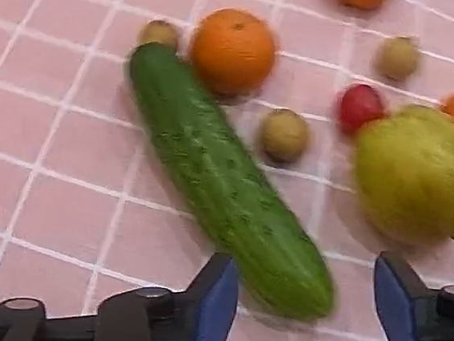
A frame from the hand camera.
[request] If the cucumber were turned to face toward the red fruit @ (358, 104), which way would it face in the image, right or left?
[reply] right
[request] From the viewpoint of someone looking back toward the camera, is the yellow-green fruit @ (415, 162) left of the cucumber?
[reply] yes
